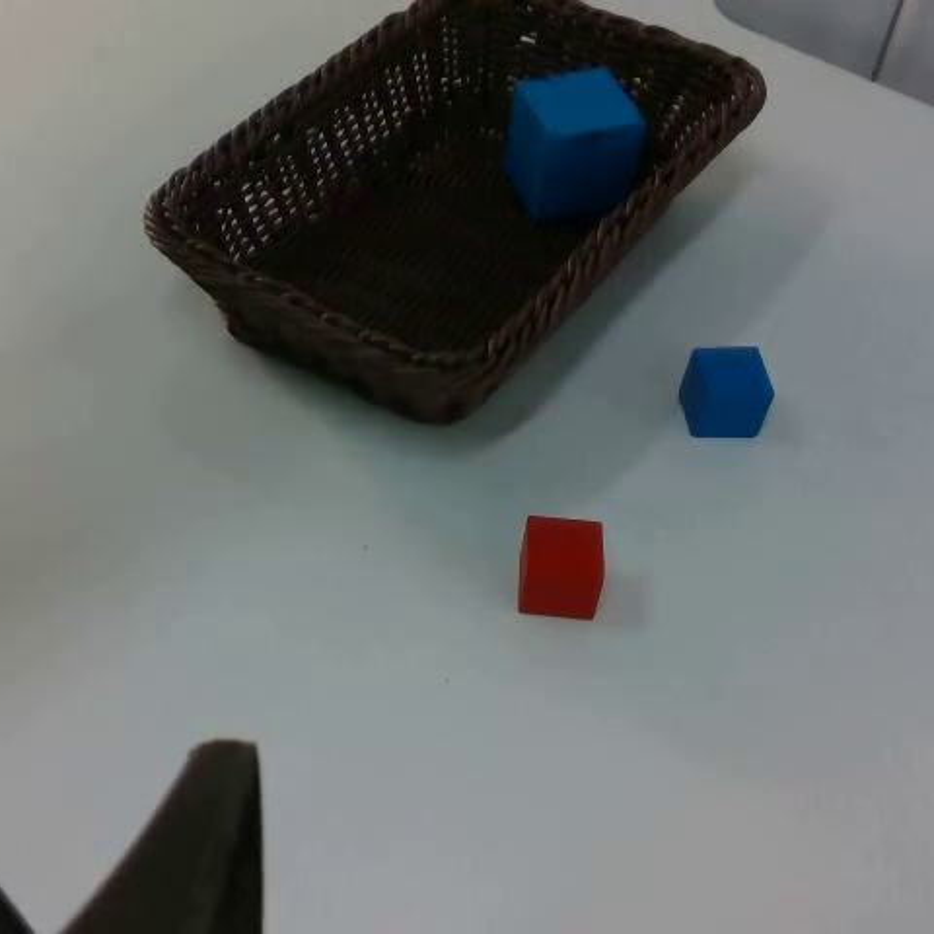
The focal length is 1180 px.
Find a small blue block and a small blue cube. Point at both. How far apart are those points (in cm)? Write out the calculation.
Small blue block: pixel (724, 394), depth ≈ 51.2 cm
Small blue cube: pixel (576, 127), depth ≈ 57.8 cm
Difference across the image ≈ 14.4 cm
Depth difference = 57.8 - 51.2 = 6.6 cm
Straight-line distance = sqrt(difference across the image^2 + depth difference^2) = sqrt(14.4^2 + 6.6^2) = 15.8 cm
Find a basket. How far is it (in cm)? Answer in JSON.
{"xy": [357, 232], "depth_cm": 61.6}
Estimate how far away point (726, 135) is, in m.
0.577
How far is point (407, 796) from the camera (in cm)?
42.0
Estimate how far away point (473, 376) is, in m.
0.471
